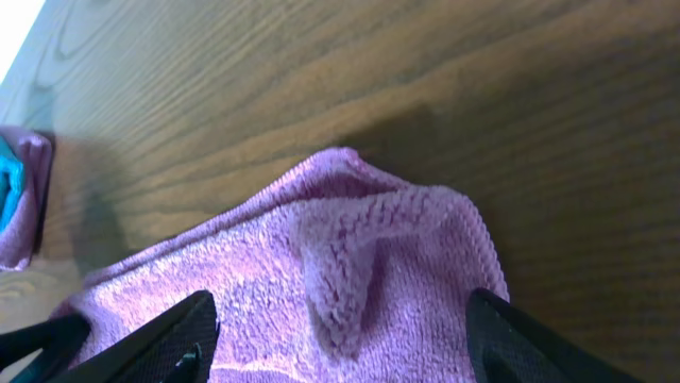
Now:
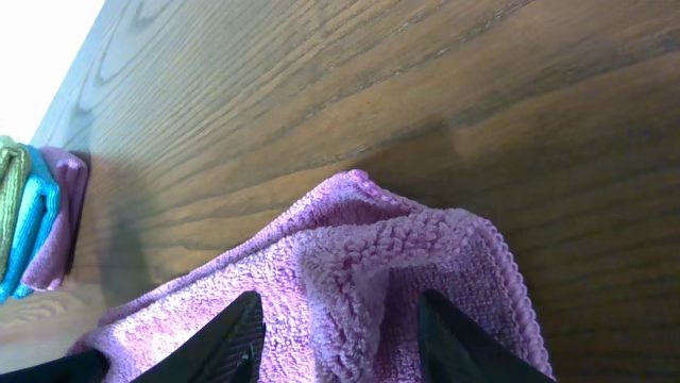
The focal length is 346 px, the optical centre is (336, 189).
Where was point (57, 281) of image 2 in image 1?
[26, 261]
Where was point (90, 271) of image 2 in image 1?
[62, 248]
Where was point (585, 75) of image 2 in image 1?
[493, 39]
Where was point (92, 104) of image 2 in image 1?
[53, 80]
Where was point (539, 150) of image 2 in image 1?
[459, 101]
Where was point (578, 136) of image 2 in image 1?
[487, 88]
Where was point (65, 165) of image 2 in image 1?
[27, 142]
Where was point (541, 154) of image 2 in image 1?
[461, 104]
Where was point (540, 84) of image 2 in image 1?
[460, 47]
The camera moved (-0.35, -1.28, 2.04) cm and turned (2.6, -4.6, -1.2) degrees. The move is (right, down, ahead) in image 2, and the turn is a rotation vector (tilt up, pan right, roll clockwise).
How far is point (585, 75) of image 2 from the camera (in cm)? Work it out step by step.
Same point in image 1: (493, 39)
Lens distortion: small
Without the rotation = (493, 39) rotated by (-2.6, 4.6, 1.2) degrees = (528, 55)
Shift in x = 528 - 585 = -57 px
Pixels from centre = 528 - 336 = 192 px
Depth = (focal length * move right - pixels from centre * move ahead) / shift = (346 * (-0.35) - 192 * 2.04) / (-57) = (-121.1 - 391.68) / (-57) = -512.78 / (-57) = 9.0 cm
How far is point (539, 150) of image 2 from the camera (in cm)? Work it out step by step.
Same point in image 1: (459, 101)
Lens distortion: small
Without the rotation = (459, 101) rotated by (-2.6, 4.6, 1.2) degrees = (492, 118)
Shift in x = 492 - 539 = -47 px
Pixels from centre = 492 - 336 = 156 px
Depth = (focal length * move right - pixels from centre * move ahead) / shift = (346 * (-0.35) - 156 * 2.04) / (-47) = (-121.1 - 318.24) / (-47) = -439.34 / (-47) = 9.3 cm
